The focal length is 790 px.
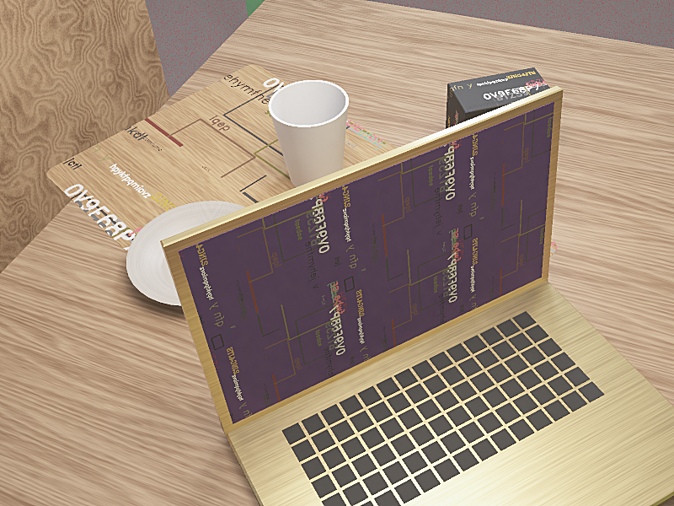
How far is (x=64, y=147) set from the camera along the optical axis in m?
1.336

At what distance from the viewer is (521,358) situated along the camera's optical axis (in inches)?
28.47

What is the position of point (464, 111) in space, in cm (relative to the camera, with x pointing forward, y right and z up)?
(86.8, 14.1, 15.6)

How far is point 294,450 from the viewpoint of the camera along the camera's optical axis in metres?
0.671

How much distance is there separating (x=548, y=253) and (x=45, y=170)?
0.889m

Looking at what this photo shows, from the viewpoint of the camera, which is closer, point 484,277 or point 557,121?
point 557,121

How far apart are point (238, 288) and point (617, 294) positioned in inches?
15.81

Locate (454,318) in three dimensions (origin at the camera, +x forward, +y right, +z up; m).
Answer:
(0.751, 0.112, -0.062)

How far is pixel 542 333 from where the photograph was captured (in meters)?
0.742

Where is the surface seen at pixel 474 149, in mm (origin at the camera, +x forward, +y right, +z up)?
(642, 113, 84)

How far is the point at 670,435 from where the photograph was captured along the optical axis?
2.167ft

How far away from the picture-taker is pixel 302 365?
2.250ft

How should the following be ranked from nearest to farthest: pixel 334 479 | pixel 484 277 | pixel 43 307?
pixel 334 479, pixel 484 277, pixel 43 307

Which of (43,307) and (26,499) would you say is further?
(43,307)

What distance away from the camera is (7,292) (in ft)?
2.756

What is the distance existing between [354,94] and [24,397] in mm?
569

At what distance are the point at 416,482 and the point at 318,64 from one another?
661mm

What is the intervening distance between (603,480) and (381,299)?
9.19 inches

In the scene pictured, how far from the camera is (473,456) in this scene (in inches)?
25.85

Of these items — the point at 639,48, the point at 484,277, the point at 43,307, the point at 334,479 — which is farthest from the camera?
the point at 639,48

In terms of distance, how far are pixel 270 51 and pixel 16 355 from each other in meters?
0.584

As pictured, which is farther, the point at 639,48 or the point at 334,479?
the point at 639,48

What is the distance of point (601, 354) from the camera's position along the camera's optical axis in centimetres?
72.2
